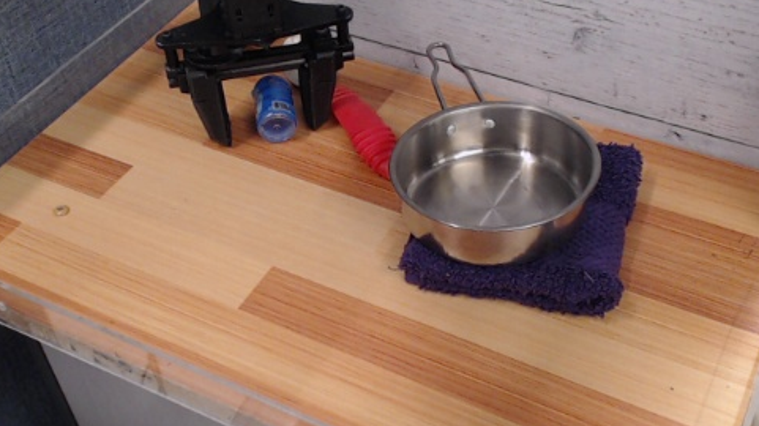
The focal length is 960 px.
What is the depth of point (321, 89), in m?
0.52
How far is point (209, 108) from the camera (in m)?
0.51
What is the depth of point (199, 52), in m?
0.50
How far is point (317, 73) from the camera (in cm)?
51.4
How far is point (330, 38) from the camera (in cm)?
51.1
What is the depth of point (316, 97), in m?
0.52
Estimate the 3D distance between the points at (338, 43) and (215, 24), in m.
0.07
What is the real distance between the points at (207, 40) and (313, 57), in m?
0.06
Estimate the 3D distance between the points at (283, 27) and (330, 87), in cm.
4.5
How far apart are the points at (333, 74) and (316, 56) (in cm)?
1.4
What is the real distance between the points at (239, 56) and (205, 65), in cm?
2.1
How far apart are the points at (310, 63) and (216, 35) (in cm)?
5.1
